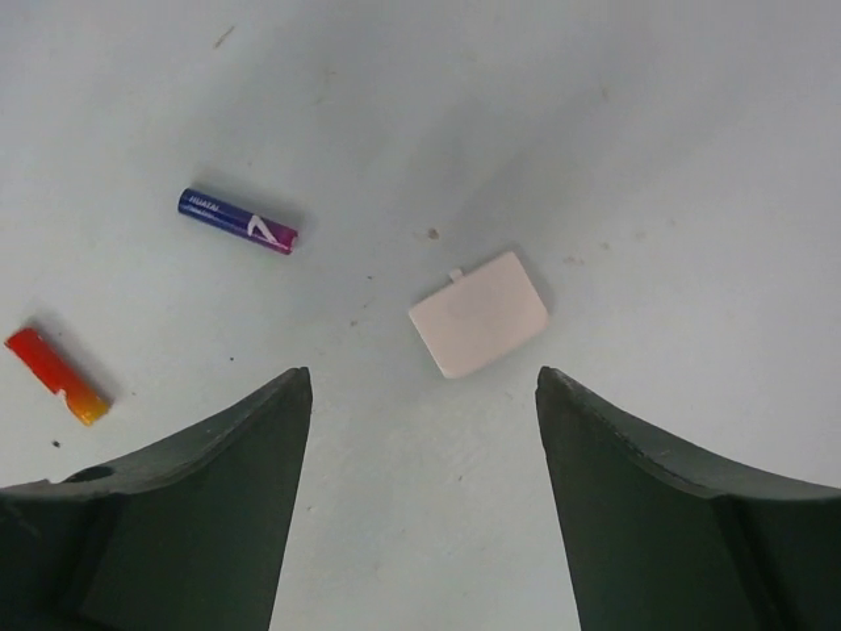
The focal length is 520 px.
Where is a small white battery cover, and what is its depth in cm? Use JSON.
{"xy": [471, 322], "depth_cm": 21.1}
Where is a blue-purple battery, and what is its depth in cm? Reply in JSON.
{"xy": [279, 237], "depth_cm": 19.1}
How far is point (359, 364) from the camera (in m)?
0.21
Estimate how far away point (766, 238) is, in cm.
21.6
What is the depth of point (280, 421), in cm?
12.0
